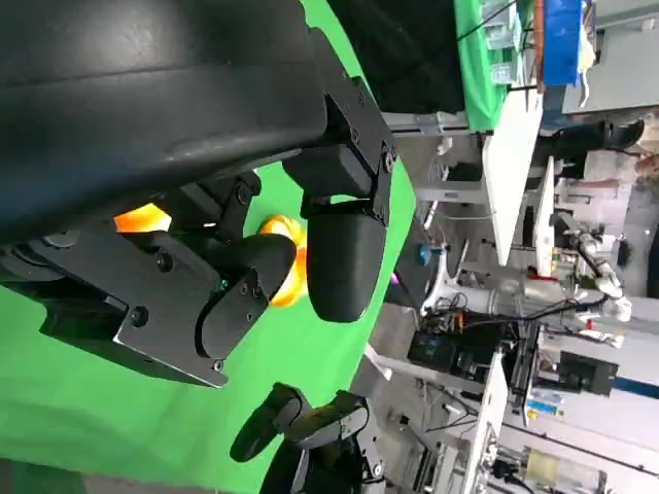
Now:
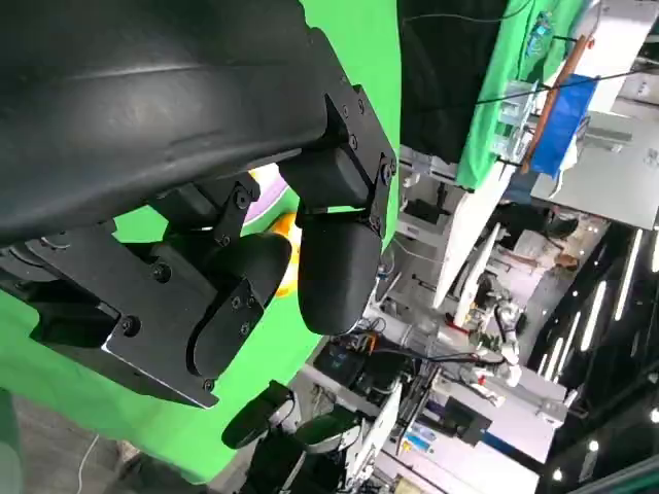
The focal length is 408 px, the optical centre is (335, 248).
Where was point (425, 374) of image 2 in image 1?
[527, 335]
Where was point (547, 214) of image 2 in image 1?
[604, 128]
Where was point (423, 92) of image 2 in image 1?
[400, 52]
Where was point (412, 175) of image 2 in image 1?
[443, 141]
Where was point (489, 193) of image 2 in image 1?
[521, 129]
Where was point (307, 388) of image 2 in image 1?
[411, 384]
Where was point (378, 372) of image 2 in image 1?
[476, 347]
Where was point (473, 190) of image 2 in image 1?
[492, 131]
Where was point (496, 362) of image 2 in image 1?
[599, 301]
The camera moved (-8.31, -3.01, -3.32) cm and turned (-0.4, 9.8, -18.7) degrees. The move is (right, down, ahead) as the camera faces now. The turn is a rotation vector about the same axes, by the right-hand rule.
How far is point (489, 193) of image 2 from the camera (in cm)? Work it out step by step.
Match in image 1: (521, 129)
Lens distortion: small
Corrected for the turn = (521, 129) rotated by (0.4, -9.8, 18.7) degrees = (470, 185)
Shift in x = 470 - 489 = -19 px
Pixels from centre = 470 - 335 = 135 px
Depth = (focal length * move right - pixels from centre * move ahead) / shift = (408 * (-8.31) - 135 * (-3.32)) / (-19) = (-3390.48 - (-448.2)) / (-19) = -2942.28 / (-19) = 154.9 cm
